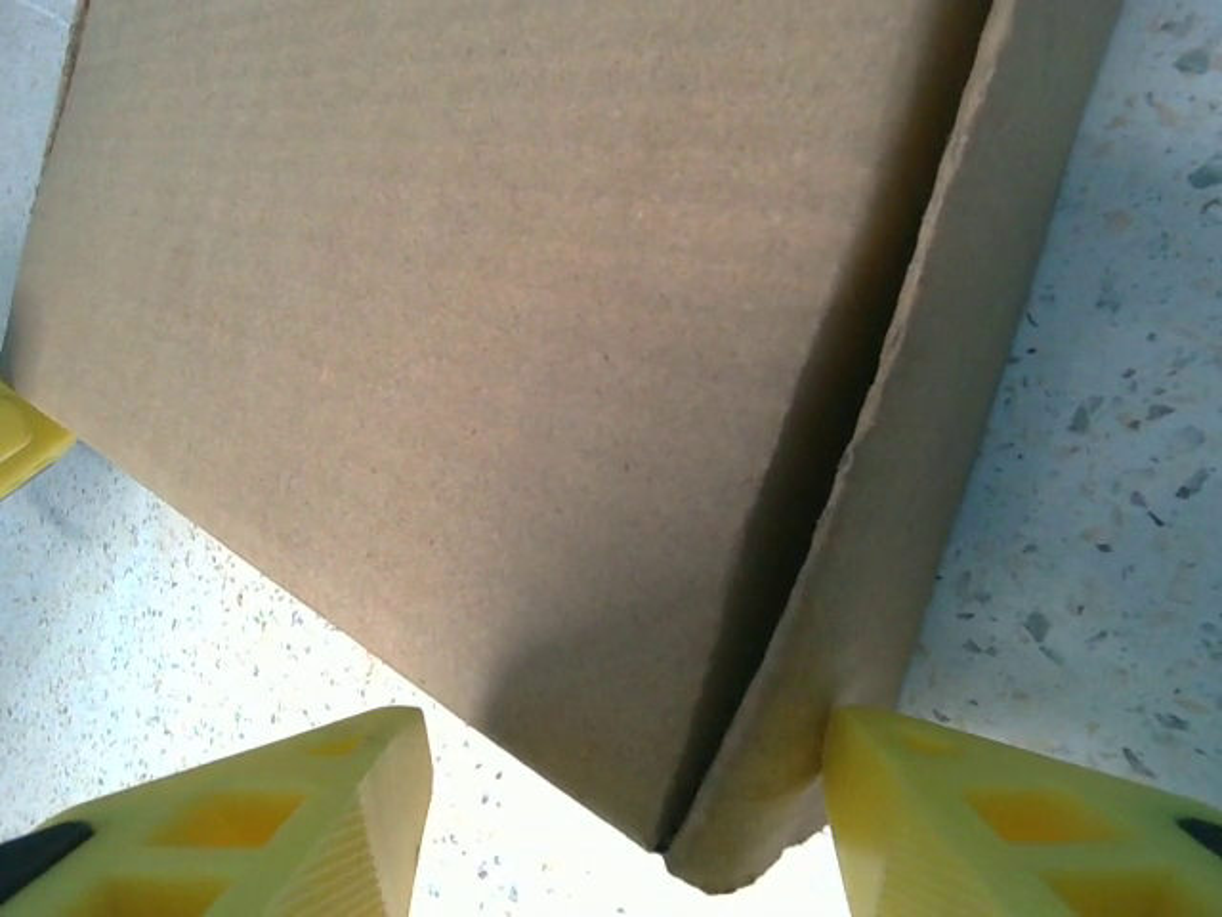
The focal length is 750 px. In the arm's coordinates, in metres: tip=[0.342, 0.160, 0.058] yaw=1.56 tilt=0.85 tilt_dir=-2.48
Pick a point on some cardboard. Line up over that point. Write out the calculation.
Cardboard: pixel (485, 310)
Going straight down, the gripper lands at: (624, 744)
Offset right in the picture ≈ -0.019 m
Offset up in the picture ≈ 0.059 m
Picture right, in the arm's axes = (cos(yaw), sin(yaw)) = (cos(1.56), sin(1.56)) = (0.011, 1.000)
Picture up, in the arm's axes = (-sin(yaw), cos(yaw)) = (-1.000, 0.011)
Move = offset right × picture right + offset up × picture up = -0.019 × (0.011, 1.000) + 0.059 × (-1.000, 0.011) = (-0.059, -0.018) m
Target = tip + move = (0.342, 0.160) + (-0.059, -0.018) = (0.283, 0.142) m
Length of the move = √((-0.059)² + (-0.018)²) = 0.062 m
Lined up to begin with (within 0.02 m)? 0.062 ≥ 0.02, so no
